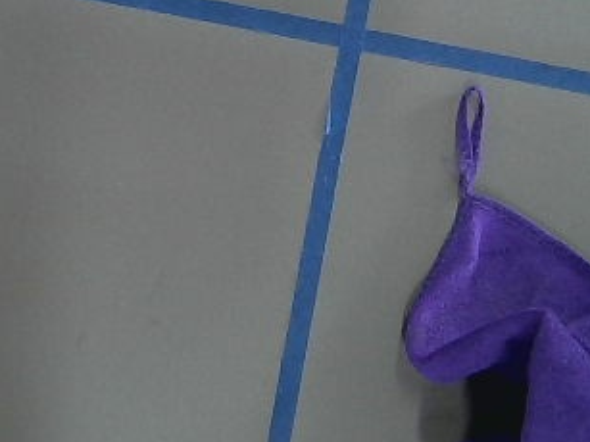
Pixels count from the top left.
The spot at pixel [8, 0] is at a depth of 0.368 meters.
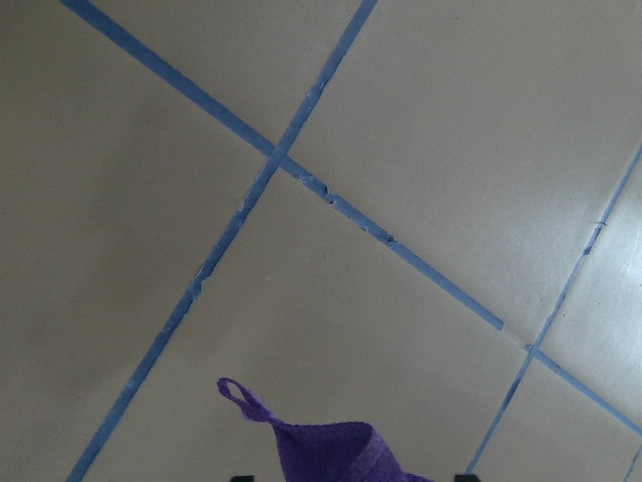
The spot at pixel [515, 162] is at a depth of 0.462 meters.
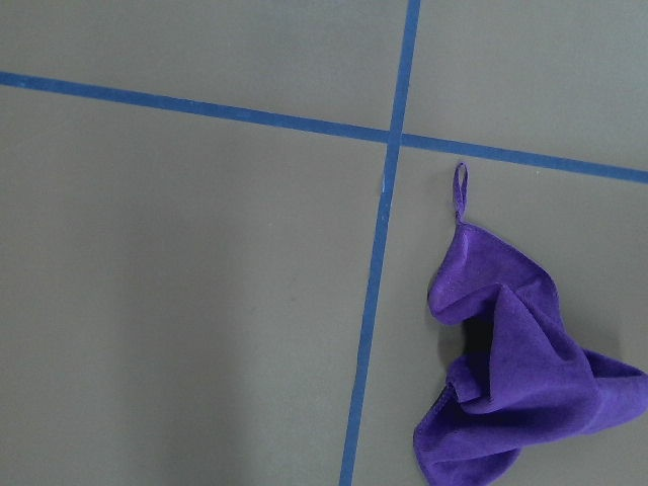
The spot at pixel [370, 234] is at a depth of 0.377 meters.
